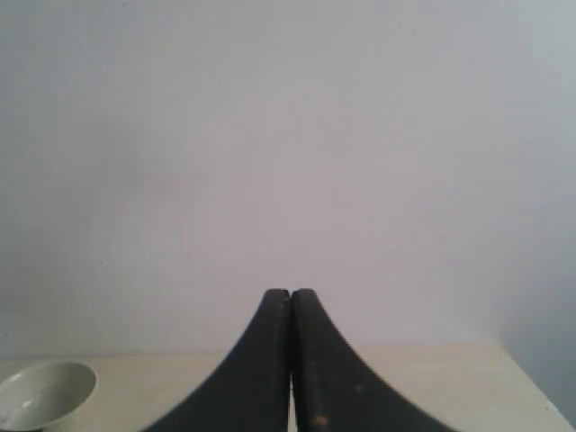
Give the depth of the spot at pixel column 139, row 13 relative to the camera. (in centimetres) Approx. 55.1 cm.
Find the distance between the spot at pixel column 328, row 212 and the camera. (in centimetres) Approx. 64.8 cm.
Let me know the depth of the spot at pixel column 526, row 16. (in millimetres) Approx. 573 mm.
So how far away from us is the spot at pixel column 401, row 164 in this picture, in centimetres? Approx. 62.9 cm.
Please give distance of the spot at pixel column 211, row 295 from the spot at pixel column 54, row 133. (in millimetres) Approx. 317 mm.
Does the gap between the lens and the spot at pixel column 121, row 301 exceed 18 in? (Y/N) Y.
